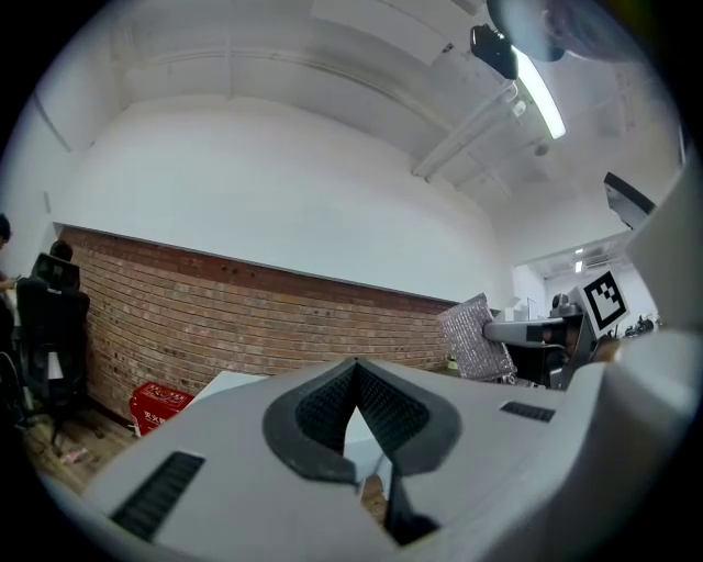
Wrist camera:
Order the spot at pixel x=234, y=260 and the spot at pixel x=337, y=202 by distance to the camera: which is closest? spot at pixel x=234, y=260
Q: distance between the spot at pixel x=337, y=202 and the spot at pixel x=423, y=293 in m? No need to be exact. 1.0
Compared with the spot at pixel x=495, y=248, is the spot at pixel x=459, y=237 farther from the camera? no
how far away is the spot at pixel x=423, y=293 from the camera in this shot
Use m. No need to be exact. 1.3
